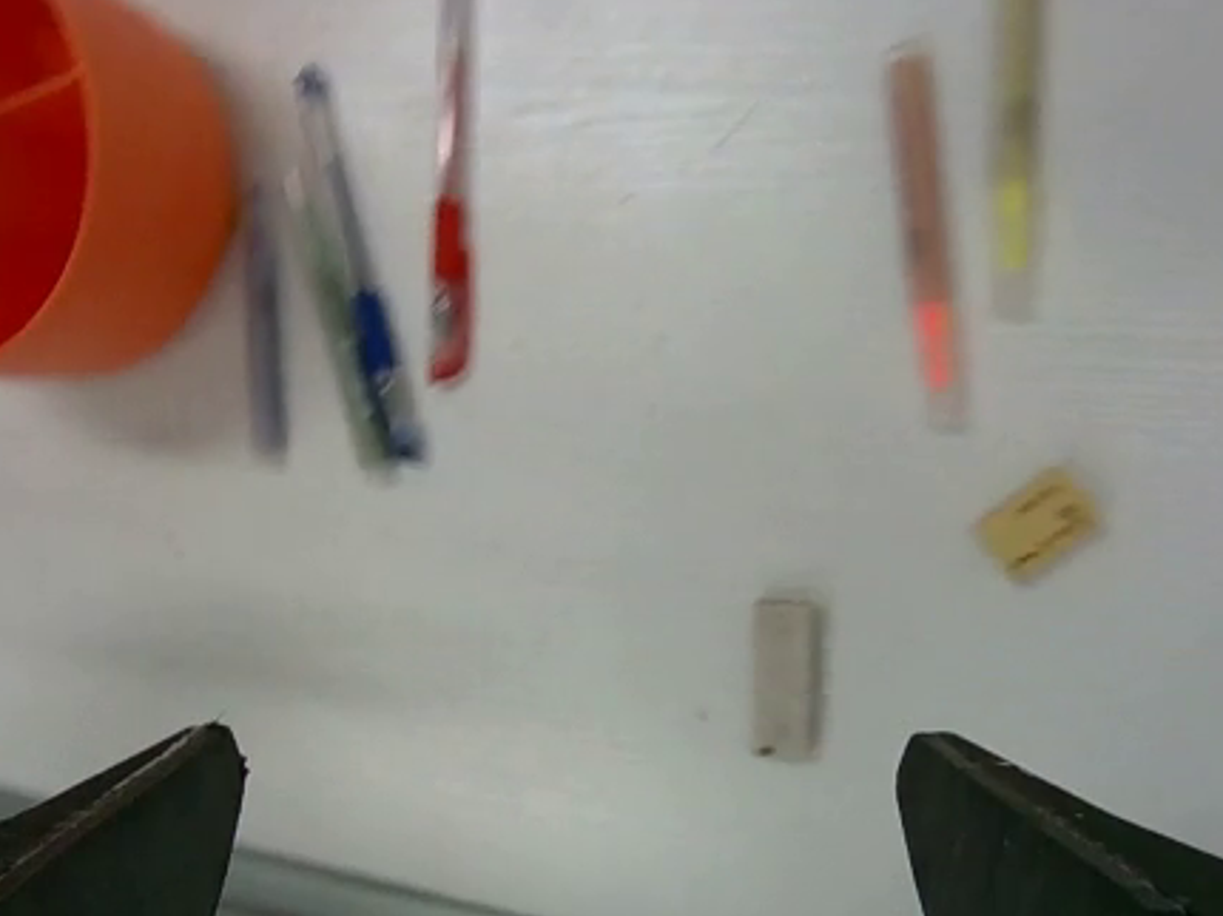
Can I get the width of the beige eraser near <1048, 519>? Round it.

Around 0.03m, I'd say.

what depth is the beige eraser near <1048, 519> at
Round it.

I'd estimate 0.35m.

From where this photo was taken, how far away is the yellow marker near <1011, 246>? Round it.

0.35m, roughly.

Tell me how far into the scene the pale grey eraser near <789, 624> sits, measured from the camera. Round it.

Roughly 0.38m.

